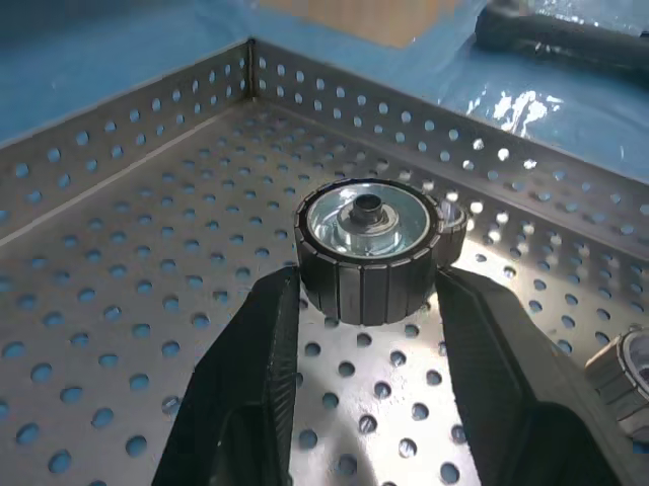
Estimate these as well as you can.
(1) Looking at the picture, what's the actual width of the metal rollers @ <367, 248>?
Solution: approx. 3.5 centimeters
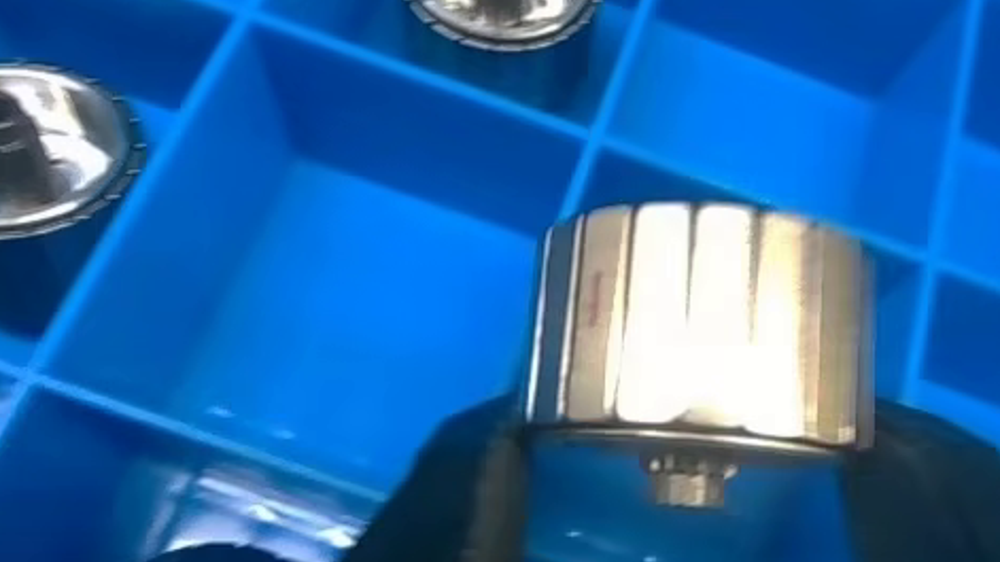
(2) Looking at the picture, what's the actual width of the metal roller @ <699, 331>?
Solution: approx. 3.8 centimeters
